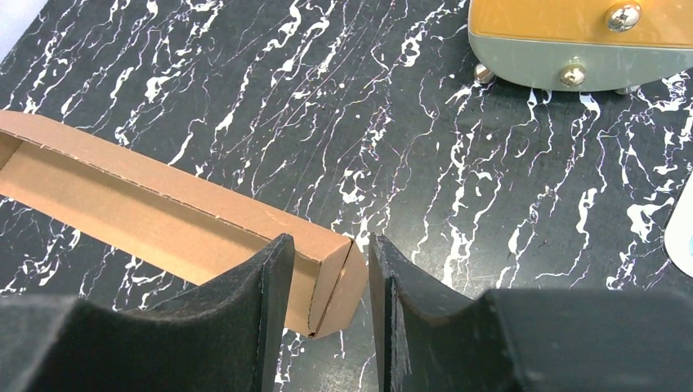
Q1. Turn this photo upside down. Is the gripper then to the right or left of the metal knob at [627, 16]?
A1. right

Q2. Which side of the frame should the arm head for if it wants to touch the metal knob: left or right?
A2. right

